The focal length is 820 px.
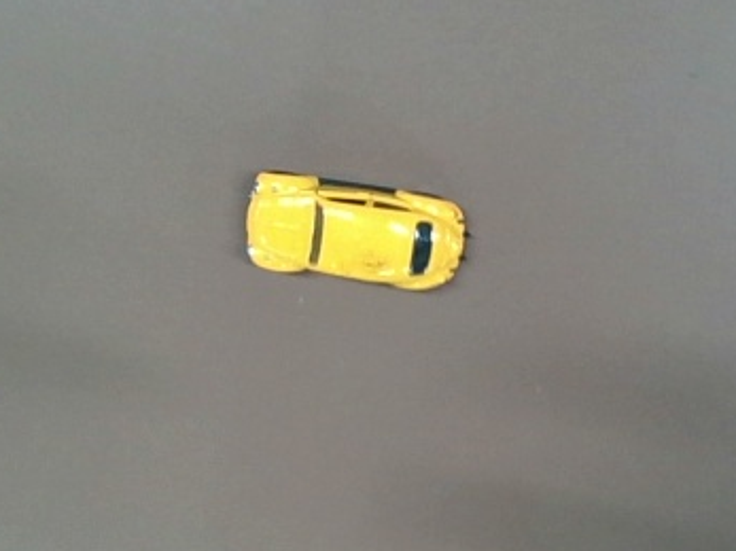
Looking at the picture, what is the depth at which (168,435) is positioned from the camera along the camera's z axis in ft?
1.473

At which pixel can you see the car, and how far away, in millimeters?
(353, 232), 387 millimeters

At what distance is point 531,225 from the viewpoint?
41.0 centimetres

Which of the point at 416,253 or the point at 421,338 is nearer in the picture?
the point at 416,253

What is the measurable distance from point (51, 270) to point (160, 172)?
8.0 centimetres

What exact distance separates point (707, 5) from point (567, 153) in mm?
90

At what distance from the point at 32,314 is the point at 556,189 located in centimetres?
28.1

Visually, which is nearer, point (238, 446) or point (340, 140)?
point (340, 140)

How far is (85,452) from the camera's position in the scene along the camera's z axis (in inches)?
17.92

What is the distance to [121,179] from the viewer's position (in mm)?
422

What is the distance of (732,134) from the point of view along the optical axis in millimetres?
393

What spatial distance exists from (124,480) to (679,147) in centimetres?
34.3

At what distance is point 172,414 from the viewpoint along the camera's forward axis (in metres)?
0.446

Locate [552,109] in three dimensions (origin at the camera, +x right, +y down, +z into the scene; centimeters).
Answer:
(8.8, -7.9, 39.8)

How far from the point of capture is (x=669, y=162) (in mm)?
398

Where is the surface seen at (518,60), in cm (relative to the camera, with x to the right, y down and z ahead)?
(7.1, -10.1, 39.4)

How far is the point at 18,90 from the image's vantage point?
41.6 cm
